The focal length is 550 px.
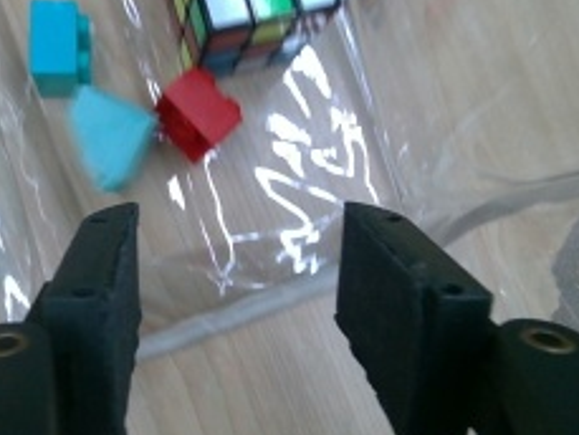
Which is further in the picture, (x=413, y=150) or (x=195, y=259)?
(x=413, y=150)

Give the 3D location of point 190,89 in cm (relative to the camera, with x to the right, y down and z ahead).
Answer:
(-4.1, -5.3, 22.2)

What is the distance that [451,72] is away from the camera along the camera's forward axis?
29.9 cm

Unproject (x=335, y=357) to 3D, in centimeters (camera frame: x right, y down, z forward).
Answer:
(2.0, 6.5, 26.4)

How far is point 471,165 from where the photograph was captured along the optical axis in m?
0.297

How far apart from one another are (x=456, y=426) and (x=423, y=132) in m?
0.226

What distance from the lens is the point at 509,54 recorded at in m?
0.310

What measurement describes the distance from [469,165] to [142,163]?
0.538ft

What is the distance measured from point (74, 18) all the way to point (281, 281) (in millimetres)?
146

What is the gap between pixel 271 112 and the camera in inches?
10.48

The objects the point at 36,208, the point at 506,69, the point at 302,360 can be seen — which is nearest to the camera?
the point at 36,208

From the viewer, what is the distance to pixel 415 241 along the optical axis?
9.0 cm

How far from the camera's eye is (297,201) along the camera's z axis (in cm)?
26.6

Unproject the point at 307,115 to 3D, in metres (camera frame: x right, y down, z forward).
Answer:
(0.008, -0.050, 0.272)

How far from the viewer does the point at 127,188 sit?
0.796ft

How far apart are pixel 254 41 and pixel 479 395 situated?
181mm

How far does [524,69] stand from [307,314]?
0.575ft

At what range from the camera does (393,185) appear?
0.282 metres

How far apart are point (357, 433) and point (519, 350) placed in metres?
0.210

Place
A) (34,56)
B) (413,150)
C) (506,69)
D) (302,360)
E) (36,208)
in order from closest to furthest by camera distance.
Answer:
(34,56) < (36,208) < (302,360) < (413,150) < (506,69)

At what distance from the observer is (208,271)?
0.249m

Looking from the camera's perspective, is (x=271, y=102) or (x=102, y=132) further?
(x=271, y=102)
